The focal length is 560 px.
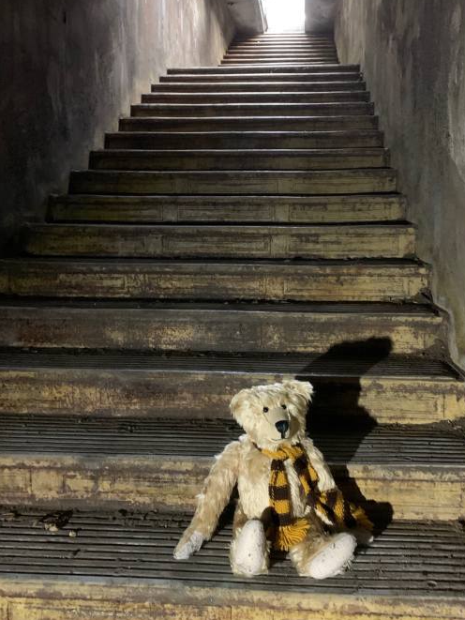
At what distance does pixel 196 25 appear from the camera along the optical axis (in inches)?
317

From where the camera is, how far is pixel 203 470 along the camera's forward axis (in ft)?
6.21

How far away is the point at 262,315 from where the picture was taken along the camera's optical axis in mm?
2488

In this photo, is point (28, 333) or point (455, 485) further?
point (28, 333)

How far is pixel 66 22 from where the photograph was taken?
3.64m

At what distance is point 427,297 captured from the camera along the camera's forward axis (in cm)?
266

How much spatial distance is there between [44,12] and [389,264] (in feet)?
8.30

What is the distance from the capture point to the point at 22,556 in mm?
1720

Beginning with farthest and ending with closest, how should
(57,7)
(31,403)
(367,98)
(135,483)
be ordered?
(367,98) > (57,7) > (31,403) > (135,483)

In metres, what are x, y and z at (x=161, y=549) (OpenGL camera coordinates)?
(-0.21, -0.73, -1.74)

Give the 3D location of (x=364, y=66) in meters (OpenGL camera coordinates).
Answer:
(1.23, 2.28, -5.11)

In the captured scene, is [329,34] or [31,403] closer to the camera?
[31,403]

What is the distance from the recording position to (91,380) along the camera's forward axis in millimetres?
2254

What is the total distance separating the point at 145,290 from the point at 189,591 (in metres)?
1.57

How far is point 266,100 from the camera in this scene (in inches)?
196

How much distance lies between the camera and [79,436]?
210 centimetres

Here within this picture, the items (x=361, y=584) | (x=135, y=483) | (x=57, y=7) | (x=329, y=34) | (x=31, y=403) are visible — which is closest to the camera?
(x=361, y=584)

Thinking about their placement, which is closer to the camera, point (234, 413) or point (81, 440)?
point (234, 413)

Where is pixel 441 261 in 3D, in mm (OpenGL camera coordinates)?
(940, 220, -2481)

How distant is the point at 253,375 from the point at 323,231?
1.15m

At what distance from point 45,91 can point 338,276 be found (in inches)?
84.0

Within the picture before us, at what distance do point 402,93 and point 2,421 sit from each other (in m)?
2.79

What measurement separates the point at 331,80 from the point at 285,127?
1.40m
